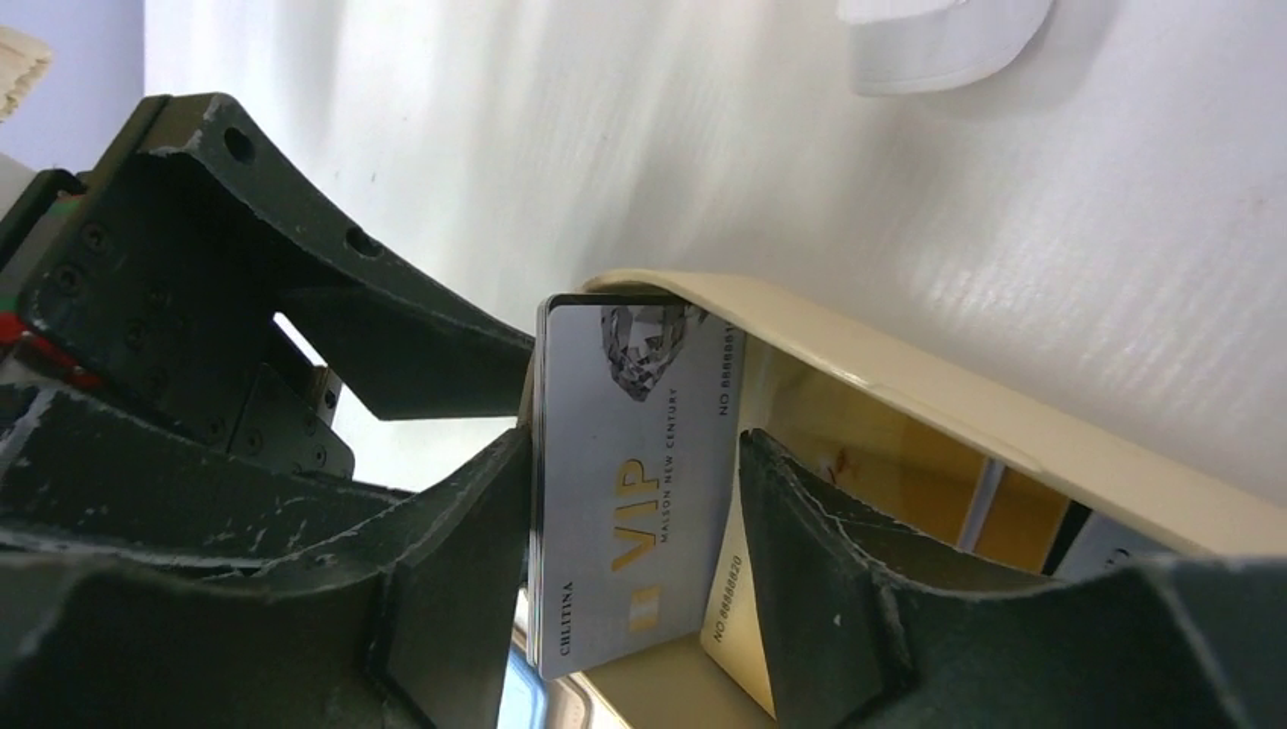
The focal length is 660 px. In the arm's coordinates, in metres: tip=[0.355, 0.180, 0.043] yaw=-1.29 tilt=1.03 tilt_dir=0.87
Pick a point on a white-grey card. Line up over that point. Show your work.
White-grey card: pixel (641, 372)
Where the gripper would land: (633, 440)
Gap right in the picture ≈ 0.009 m
Gap up in the picture ≈ 0.016 m
Picture right, in the arm's axes = (cos(yaw), sin(yaw)) = (cos(-1.29), sin(-1.29)) = (0.277, -0.961)
Picture up, in the arm's axes = (-sin(yaw), cos(yaw)) = (0.961, 0.277)
Move = gap right × picture right + gap up × picture up = 0.009 × (0.277, -0.961) + 0.016 × (0.961, 0.277) = (0.018, -0.004) m
Goal = tip + move = (0.355, 0.180) + (0.018, -0.004) = (0.373, 0.176) m
Distance to move = √(0.018² + (-0.004)²) = 0.018 m
Already lined up (within 0.02 m)? 0.018 < 0.02, so yes
